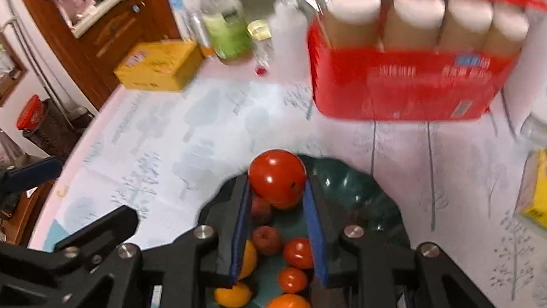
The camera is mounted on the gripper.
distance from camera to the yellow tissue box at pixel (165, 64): 17.6 in
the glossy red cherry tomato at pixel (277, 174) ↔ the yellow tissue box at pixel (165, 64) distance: 16.3 in
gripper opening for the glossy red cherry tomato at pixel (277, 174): 1.1 in
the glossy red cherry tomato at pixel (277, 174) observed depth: 4.4 in
